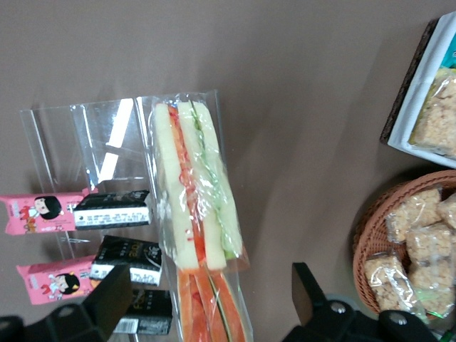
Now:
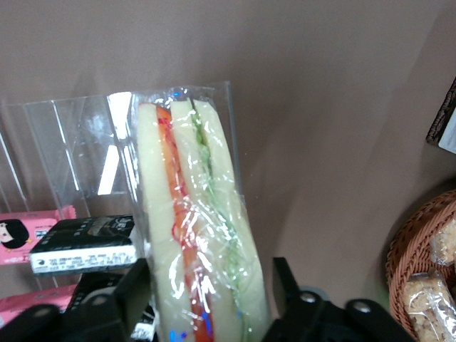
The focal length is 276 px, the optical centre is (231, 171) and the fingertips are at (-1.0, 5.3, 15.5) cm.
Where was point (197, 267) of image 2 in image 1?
[194, 197]
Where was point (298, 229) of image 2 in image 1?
[278, 214]
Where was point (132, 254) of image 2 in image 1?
[146, 213]
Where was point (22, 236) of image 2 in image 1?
[56, 209]
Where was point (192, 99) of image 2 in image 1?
[191, 101]
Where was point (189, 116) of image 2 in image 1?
[189, 111]
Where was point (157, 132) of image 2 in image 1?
[169, 120]
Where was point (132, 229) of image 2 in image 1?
[146, 197]
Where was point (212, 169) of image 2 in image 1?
[204, 144]
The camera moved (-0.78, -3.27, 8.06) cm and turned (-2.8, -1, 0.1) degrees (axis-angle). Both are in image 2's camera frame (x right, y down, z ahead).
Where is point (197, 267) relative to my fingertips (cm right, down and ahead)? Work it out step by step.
Same point in image 1: (194, 197)
Lens distortion: small
Without the rotation = (194, 197) rotated by (2.8, 1, -0.1) degrees = (199, 183)
Disparity in y = 183 − 267 = -84 px
Pixels from centre = 183 − 171 = 12 px
Depth = (focal length × move down − pixels from centre × move ahead) ÷ disparity = (276 × (-3.27) − 12 × 8.06) ÷ (-84) = (-902.52 − 96.72) ÷ (-84) = -999.24 ÷ (-84) = 11.9 cm
Right of the camera = (x − centre x) × depth ÷ focal length = (197 − 231) × 11.9 ÷ 276 = -1.5 cm
Down from the camera = (y − centre y) × depth ÷ focal length = (267 − 171) × 11.9 ÷ 276 = 4.1 cm
From the fingertips = (right, down, depth) − fingertips = (-1.5, 4.1, 11.9) − (-1.0, 5.3, 15.5) = (-0.5, -1.2, -3.6) cm
Between the fingers? maybe
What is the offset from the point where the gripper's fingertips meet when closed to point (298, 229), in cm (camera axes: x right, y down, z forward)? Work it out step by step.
Same point in image 1: (278, 214)
Lens distortion: small
Without the rotation = (278, 214) rotated by (2.8, 1, -0.1) degrees = (283, 200)
Disparity in y = 200 − 229 = -29 px
Pixels from centre = 200 − 171 = 29 px
Depth = (focal length × move down − pixels from centre × move ahead) ÷ disparity = (276 × (-3.27) − 29 × 8.06) ÷ (-29) = (-902.52 − 233.74) ÷ (-29) = -1136.26 ÷ (-29) = 39.2 cm
Right of the camera ≈ 9.7 cm
Down from the camera ≈ 8.4 cm
From the fingertips = (right, down, depth) − fingertips = (9.7, 8.4, 39.2) − (-1.0, 5.3, 15.5) = (10.7, 3.1, 23.7) cm
Between the fingers? no
